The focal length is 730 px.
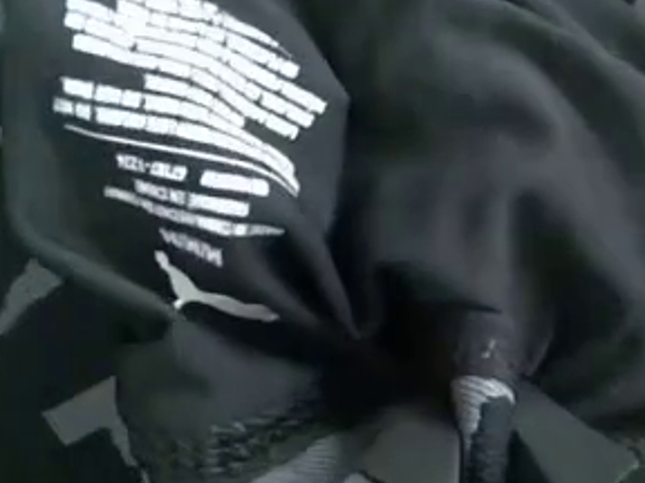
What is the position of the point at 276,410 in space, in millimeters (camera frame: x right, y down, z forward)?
(-6, 23, 101)

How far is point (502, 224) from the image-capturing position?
0.106m

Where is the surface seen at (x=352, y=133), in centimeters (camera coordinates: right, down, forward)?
(0.5, -1.7, 11.7)

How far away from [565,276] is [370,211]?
0.031 meters

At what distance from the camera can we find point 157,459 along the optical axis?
3.83 inches

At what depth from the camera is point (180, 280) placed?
0.102 metres

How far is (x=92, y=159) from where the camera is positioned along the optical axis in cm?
10.2

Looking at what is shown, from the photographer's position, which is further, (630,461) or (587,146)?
(587,146)

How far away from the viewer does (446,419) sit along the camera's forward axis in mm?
86

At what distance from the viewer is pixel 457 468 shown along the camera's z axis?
0.073m

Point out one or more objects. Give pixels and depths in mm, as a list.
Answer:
- black garment (422, 166): 110 mm

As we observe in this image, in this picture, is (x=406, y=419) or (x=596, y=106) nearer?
(x=406, y=419)

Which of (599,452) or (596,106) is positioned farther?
(596,106)

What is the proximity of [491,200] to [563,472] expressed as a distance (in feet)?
0.154

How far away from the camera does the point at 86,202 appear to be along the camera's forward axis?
10.3 cm

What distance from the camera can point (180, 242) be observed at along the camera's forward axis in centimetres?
10.2

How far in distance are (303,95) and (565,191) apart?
1.66 inches

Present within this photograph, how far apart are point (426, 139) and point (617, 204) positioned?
0.032 meters
